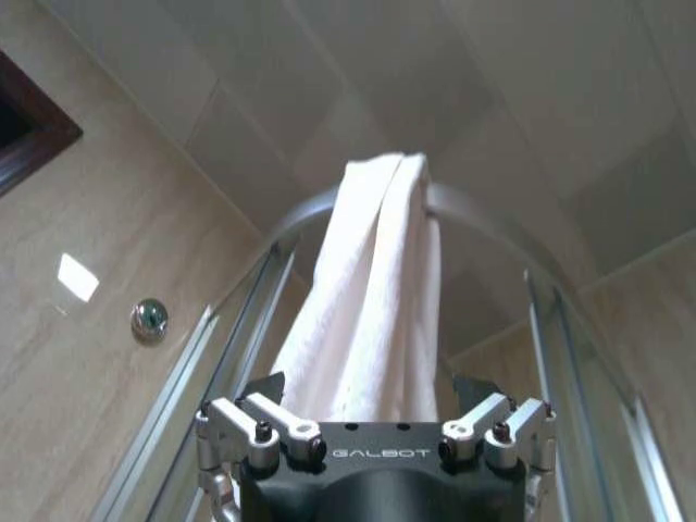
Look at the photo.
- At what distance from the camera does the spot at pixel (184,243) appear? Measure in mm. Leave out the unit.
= 1148
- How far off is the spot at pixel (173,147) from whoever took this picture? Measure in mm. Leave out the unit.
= 1249
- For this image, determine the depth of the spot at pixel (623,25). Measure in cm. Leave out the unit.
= 79.8
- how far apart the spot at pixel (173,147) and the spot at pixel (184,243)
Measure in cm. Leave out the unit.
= 29.2
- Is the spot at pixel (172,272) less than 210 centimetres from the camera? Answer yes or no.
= yes
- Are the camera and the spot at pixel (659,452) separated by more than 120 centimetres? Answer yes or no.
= no
